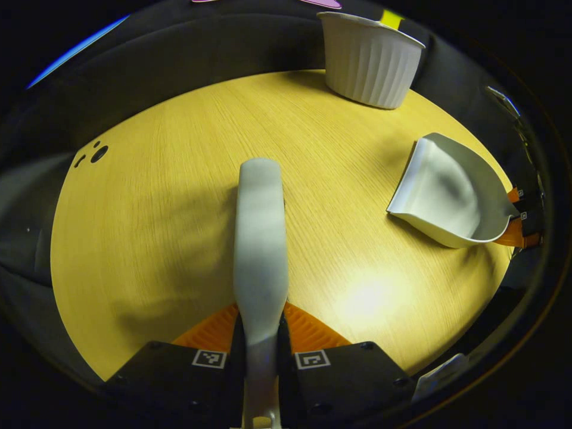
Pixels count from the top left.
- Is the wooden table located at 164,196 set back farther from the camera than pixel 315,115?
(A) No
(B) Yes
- (A)
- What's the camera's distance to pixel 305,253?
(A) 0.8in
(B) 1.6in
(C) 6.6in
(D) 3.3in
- (C)
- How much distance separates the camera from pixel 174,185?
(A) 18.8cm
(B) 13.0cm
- (A)
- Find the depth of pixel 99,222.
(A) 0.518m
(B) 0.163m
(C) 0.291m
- (B)
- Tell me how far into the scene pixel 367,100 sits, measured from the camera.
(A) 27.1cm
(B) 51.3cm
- (A)
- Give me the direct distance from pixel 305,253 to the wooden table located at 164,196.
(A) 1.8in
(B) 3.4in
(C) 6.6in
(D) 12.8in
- (C)
